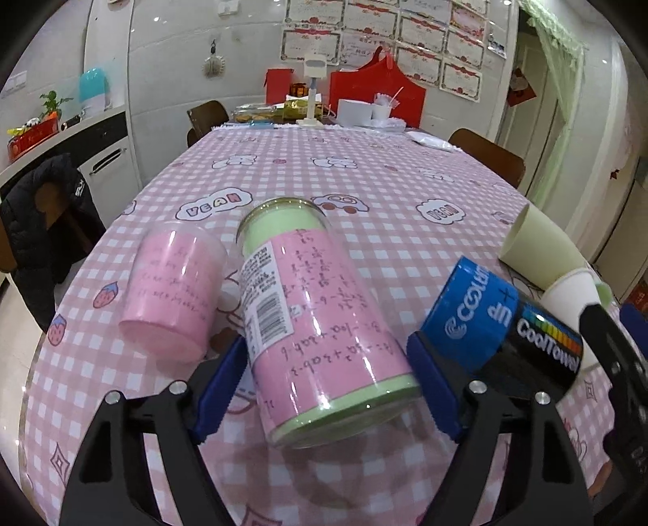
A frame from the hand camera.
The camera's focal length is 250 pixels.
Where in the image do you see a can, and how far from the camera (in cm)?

(501, 331), 10.4 cm

